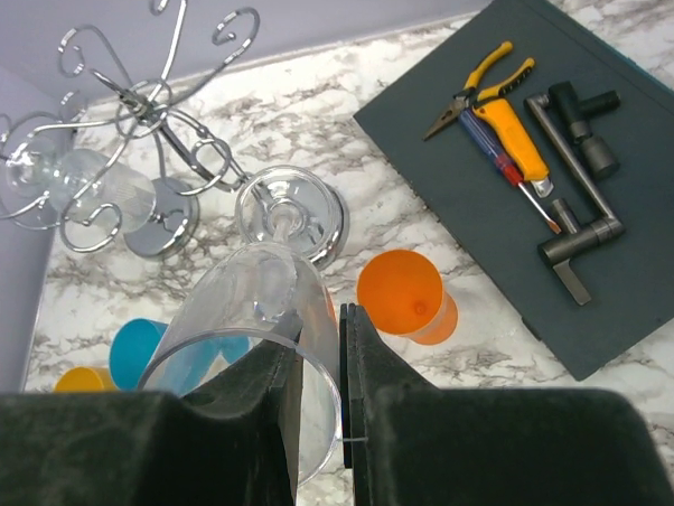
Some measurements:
The estimated depth of pixel (573, 288) from the camera is 17.5 inches.
Of pixel (530, 0) and pixel (298, 363), the one in front from the camera's view is pixel (298, 363).
The estimated depth of pixel (489, 77) from the camera is 22.1 inches.
